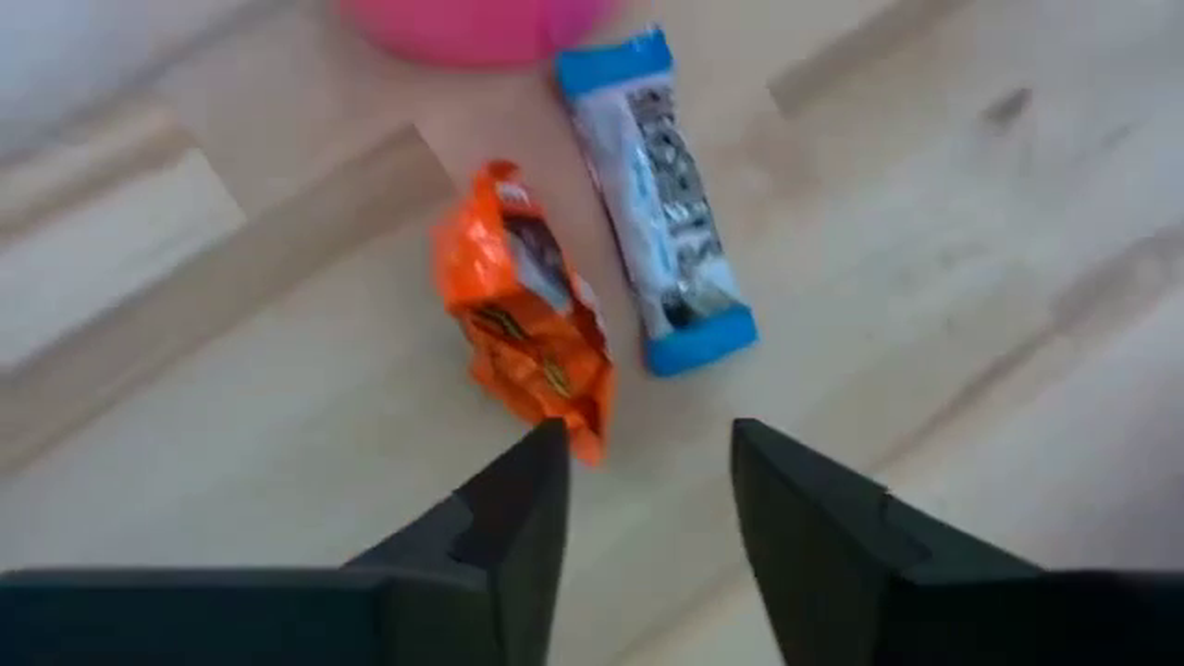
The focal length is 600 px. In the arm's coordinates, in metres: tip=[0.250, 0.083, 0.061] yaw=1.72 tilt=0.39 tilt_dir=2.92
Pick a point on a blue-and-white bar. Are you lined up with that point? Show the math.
Blue-and-white bar: at (659, 197)
Going straight down, the gripper lands at: (611, 414)
Error right in the image ≈ 0.015 m
Error up in the image ≈ 0.059 m
Image right, in the arm's axes = (cos(yaw), sin(yaw)) = (cos(1.72), sin(1.72)) = (-0.149, 0.989)
Image up, in the arm's axes = (-sin(yaw), cos(yaw)) = (-0.989, -0.149)
Move = error right * image right + error up * image up = 0.015 * (-0.149, 0.989) + 0.059 * (-0.989, -0.149) = (-0.061, 0.006) m
Target = tip + move = (0.250, 0.083) + (-0.061, 0.006) = (0.189, 0.089) m
Length of the move = sqrt((-0.061)^2 + 0.006^2) = 0.061 m
Lined up (within 0.02 m)? 0.061 >= 0.02, so no
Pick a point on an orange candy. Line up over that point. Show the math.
Orange candy: at (524, 308)
Going straight down, the gripper lands at: (611, 414)
Error right in the image ≈ -0.022 m
Error up in the image ≈ 0.028 m
Image right, in the arm's axes = (cos(yaw), sin(yaw)) = (cos(1.72), sin(1.72)) = (-0.149, 0.989)
Image up, in the arm's axes = (-sin(yaw), cos(yaw)) = (-0.989, -0.149)
Move = error right * image right + error up * image up = -0.022 * (-0.149, 0.989) + 0.028 * (-0.989, -0.149) = (-0.024, -0.026) m
Target = tip + move = (0.250, 0.083) + (-0.024, -0.026) = (0.226, 0.057) m
Length of the move = sqrt((-0.024)^2 + (-0.026)^2) = 0.035 m
Already lined up (within 0.02 m)? 0.035 >= 0.02, so no
